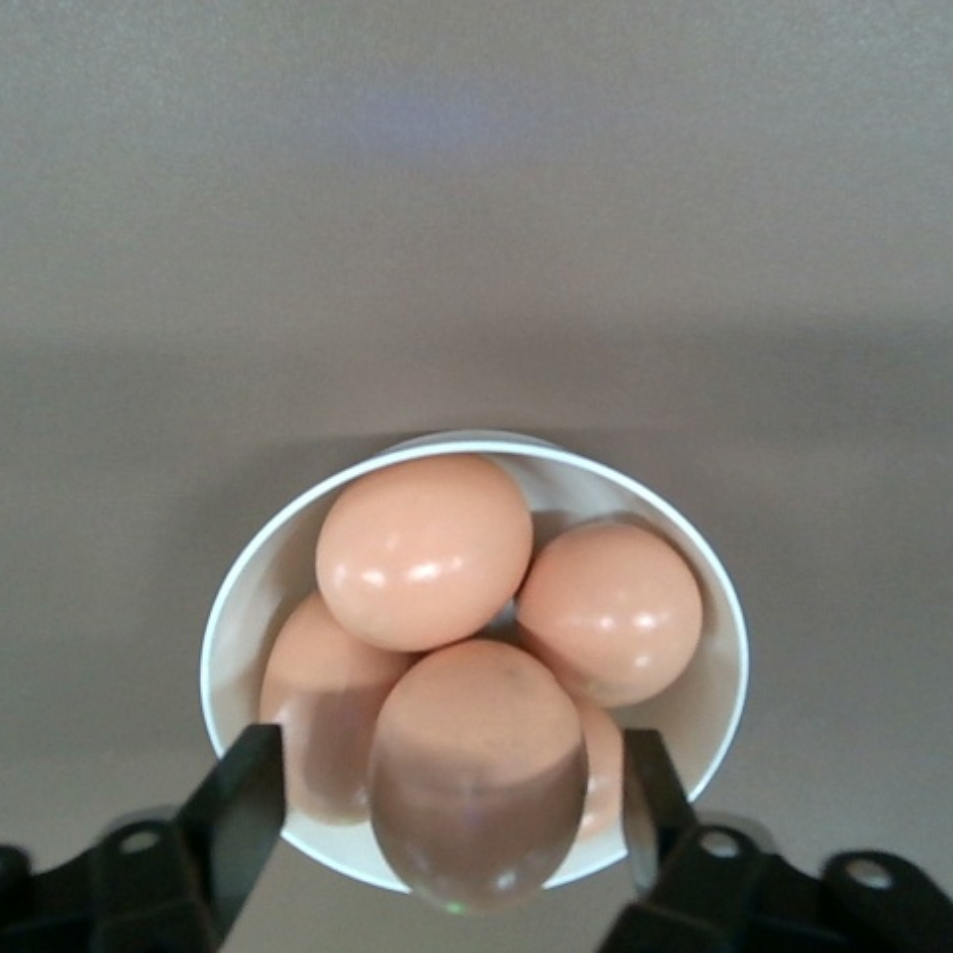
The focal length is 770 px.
Query: Tell me how wide the topmost egg is. Round it. Spell it out.
Result: four centimetres
Query: Estimate the camera's range to the topmost egg. Round it. Spell it out.
Result: fourteen centimetres
